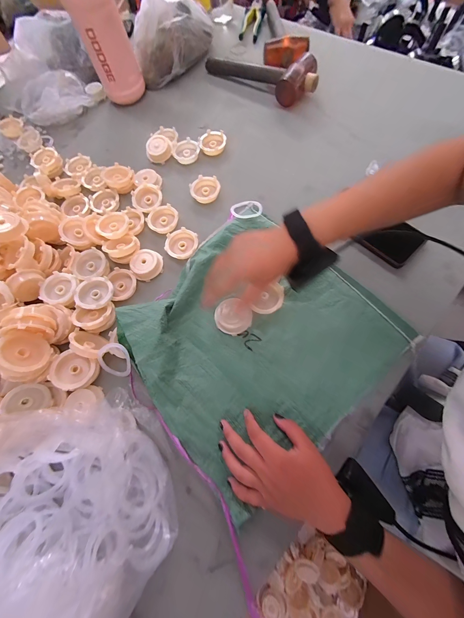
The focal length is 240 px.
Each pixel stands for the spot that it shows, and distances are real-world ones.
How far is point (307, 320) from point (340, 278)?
0.090 metres

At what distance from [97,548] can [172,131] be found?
28.02 inches

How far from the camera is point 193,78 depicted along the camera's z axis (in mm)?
617

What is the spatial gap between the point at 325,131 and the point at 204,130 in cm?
26.8

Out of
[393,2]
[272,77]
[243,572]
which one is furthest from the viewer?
[393,2]

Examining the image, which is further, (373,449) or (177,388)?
(373,449)

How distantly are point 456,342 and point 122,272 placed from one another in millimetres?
626

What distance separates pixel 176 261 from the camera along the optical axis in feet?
1.424

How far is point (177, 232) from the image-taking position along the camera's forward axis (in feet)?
1.425

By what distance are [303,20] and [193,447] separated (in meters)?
1.344

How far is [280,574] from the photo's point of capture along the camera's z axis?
602mm

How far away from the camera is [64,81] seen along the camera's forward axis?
1.831 feet

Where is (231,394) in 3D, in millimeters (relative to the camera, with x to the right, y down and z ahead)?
(0, 124, 347)

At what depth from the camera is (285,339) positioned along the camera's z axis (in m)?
0.361

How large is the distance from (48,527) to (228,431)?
228 millimetres

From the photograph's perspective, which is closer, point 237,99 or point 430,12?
point 237,99

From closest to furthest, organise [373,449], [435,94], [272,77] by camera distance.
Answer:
[373,449]
[435,94]
[272,77]

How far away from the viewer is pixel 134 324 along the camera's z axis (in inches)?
13.63

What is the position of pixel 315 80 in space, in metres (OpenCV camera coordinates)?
(0.179, -0.492, 0.514)

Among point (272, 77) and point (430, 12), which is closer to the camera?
point (272, 77)

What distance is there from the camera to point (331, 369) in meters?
0.338

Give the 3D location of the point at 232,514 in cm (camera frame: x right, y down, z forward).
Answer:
(0.0, 24.7, 28.7)

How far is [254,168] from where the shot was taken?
491 mm
